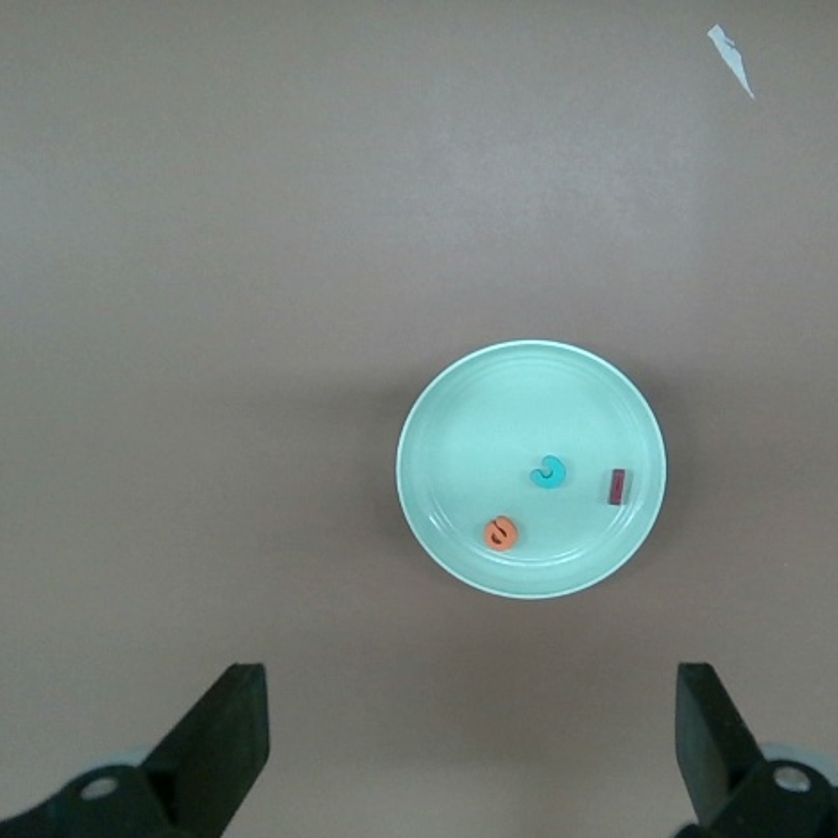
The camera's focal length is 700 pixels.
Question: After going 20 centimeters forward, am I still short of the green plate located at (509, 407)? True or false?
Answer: true

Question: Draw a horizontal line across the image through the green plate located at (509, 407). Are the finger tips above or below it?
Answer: below

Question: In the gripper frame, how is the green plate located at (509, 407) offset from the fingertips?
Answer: right 0.4 centimeters, up 3.7 centimeters and forward 36.0 centimeters

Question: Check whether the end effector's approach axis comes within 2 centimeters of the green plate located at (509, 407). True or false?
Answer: false

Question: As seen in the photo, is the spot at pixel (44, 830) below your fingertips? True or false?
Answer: true

